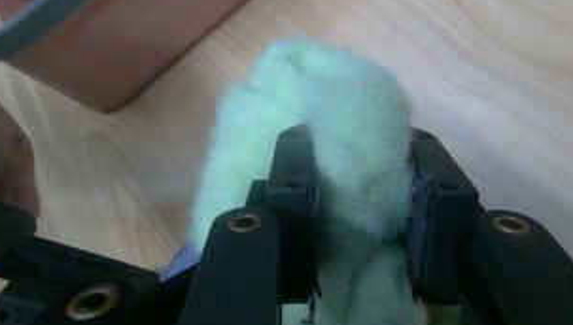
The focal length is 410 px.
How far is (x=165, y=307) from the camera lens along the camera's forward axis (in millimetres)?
64

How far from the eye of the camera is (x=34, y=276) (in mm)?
85

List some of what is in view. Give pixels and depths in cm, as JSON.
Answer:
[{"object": "pink bin", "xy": [131, 0], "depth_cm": 23.4}, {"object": "fuzzy pale-green cloth", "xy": [339, 118], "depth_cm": 8.6}, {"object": "wooden table", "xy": [566, 36], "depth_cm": 19.2}]

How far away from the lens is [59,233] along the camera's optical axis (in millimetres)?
262

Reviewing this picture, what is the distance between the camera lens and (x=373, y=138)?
0.084 metres

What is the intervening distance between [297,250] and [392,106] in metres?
0.036

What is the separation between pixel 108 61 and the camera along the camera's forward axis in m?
0.254

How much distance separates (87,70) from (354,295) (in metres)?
0.228

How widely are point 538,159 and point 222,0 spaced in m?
0.211

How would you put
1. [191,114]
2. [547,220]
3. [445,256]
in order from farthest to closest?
[191,114]
[547,220]
[445,256]

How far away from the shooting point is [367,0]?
0.808 feet

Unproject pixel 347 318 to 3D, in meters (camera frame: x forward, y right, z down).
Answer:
(0.082, 0.012, 0.031)

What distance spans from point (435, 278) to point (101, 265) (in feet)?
0.229

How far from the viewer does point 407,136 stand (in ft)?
0.288

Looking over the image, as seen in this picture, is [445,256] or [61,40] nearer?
[445,256]

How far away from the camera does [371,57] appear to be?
0.751ft

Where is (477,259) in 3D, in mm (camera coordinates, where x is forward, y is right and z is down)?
(66, 31, 16)

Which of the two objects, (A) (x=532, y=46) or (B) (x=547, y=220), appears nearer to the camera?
(B) (x=547, y=220)
